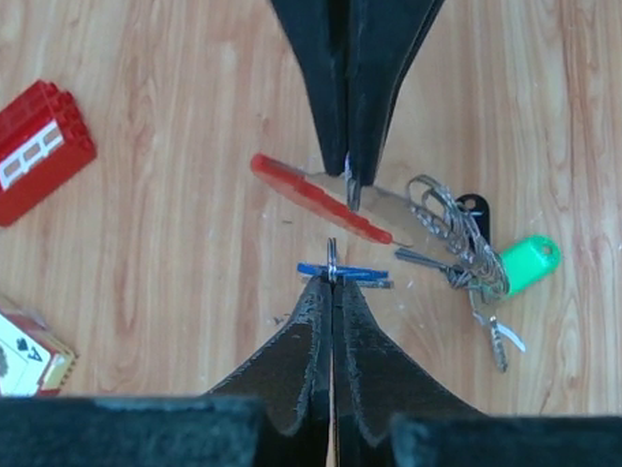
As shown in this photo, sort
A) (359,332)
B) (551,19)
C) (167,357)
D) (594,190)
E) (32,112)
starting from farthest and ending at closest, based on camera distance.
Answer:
(32,112)
(167,357)
(551,19)
(594,190)
(359,332)

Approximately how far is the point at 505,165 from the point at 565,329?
97 millimetres

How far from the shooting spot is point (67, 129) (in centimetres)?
43.4

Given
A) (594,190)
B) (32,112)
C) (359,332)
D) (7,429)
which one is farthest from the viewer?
(32,112)

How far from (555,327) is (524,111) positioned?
4.91 inches

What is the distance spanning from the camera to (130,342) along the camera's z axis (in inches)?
16.09

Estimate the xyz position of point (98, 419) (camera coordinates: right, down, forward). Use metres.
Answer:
(-0.012, 0.011, 0.034)

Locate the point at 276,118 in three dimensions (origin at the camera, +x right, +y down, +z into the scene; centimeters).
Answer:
(-2.3, -7.8, 40.0)

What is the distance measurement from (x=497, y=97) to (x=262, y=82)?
0.525ft

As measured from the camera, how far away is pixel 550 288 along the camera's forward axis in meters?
0.314

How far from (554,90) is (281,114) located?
174mm

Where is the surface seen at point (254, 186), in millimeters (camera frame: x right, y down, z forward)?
(-37, -31, 396)

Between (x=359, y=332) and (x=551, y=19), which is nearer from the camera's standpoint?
(x=359, y=332)

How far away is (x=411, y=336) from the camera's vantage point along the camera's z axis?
338 mm

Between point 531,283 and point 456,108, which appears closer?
point 531,283

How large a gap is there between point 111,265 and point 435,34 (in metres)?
0.273

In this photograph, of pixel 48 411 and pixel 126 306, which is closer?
pixel 48 411

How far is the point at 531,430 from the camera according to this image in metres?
0.033

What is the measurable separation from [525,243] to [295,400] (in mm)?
263

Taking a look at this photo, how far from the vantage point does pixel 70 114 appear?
1.473 ft

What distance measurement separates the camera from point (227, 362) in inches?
14.89

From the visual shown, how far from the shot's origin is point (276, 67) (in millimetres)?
408

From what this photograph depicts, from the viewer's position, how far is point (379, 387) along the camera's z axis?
0.272 feet
